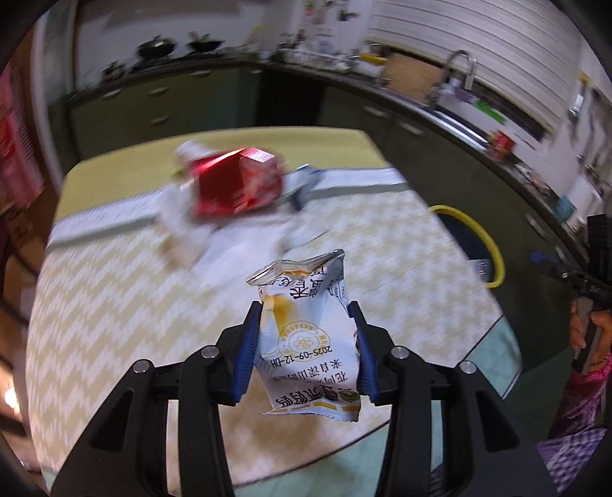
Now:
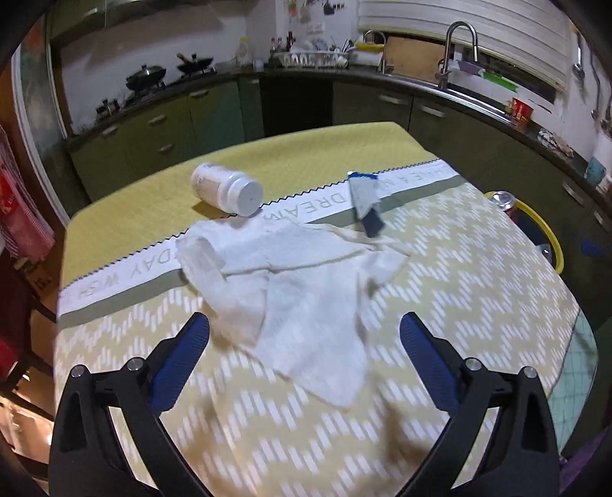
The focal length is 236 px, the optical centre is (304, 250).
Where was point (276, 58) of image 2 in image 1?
[281, 53]
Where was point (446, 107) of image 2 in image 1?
[425, 127]
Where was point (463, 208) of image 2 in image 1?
[394, 208]
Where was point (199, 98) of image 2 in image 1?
[201, 77]
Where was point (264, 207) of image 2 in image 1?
hidden
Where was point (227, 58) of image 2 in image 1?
[237, 44]
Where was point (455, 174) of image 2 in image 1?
[400, 182]
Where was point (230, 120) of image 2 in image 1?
[225, 104]
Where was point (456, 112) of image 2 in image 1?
[434, 133]
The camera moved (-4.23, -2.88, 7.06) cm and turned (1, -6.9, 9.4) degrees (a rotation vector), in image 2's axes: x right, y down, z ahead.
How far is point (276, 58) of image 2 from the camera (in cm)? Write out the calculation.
Match in image 1: (281, 53)
Lens distortion: too large to triangulate
Depth by eye: about 130.3 cm
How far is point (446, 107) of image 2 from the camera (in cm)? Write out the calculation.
Match in image 1: (425, 127)
Lens distortion: too large to triangulate
Depth by eye: about 60.8 cm
